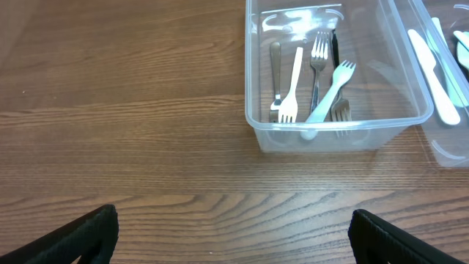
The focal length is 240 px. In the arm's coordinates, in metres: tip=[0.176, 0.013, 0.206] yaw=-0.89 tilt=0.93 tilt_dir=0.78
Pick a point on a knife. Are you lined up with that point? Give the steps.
Knife: at (447, 111)
Spot straight below the gripper: (257, 241)
Error right in the image: about 0.260 m
Error up in the image: about 0.157 m
Image right, in the arm's axes = (cos(yaw), sin(yaw)) = (cos(-0.89), sin(-0.89)) = (0.629, -0.777)
Image up, in the arm's axes = (-sin(yaw), cos(yaw)) = (0.777, 0.629)
Move = error right * image right + error up * image up = 0.260 * (0.629, -0.777) + 0.157 * (0.777, 0.629) = (0.286, -0.103) m
Target = tip + move = (0.176, 0.013) + (0.286, -0.103) = (0.462, -0.090) m
Distance to move = sqrt(0.286^2 + (-0.103)^2) = 0.304 m
Lined up (within 0.02 m)? 0.304 >= 0.02, so no
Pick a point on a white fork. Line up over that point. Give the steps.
White fork: at (289, 106)
Spot straight below the gripper: (257, 241)
Error right in the image: about 0.053 m
Error up in the image: about 0.183 m
Image right, in the arm's axes = (cos(yaw), sin(yaw)) = (cos(-0.89), sin(-0.89)) = (0.629, -0.777)
Image up, in the arm's axes = (-sin(yaw), cos(yaw)) = (0.777, 0.629)
Move = error right * image right + error up * image up = 0.053 * (0.629, -0.777) + 0.183 * (0.777, 0.629) = (0.176, 0.074) m
Target = tip + move = (0.176, 0.013) + (0.176, 0.074) = (0.352, 0.087) m
Distance to move = sqrt(0.176^2 + 0.074^2) = 0.191 m
Already lined up (within 0.02 m)? 0.191 >= 0.02, so no
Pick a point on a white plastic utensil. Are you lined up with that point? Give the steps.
White plastic utensil: at (344, 70)
Spot straight below the gripper: (257, 241)
Error right in the image: about 0.142 m
Error up in the image: about 0.235 m
Image right, in the arm's axes = (cos(yaw), sin(yaw)) = (cos(-0.89), sin(-0.89)) = (0.629, -0.777)
Image up, in the arm's axes = (-sin(yaw), cos(yaw)) = (0.777, 0.629)
Move = error right * image right + error up * image up = 0.142 * (0.629, -0.777) + 0.235 * (0.777, 0.629) = (0.272, 0.037) m
Target = tip + move = (0.176, 0.013) + (0.272, 0.037) = (0.448, 0.050) m
Distance to move = sqrt(0.272^2 + 0.037^2) = 0.275 m
Lined up (within 0.02 m)? 0.275 >= 0.02, so no
